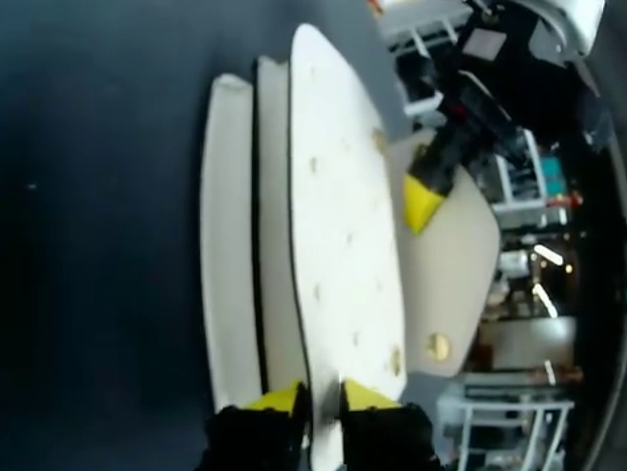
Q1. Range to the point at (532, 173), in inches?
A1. 76.6 in

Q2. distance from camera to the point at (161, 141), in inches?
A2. 4.4 in

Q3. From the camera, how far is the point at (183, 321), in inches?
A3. 4.2 in

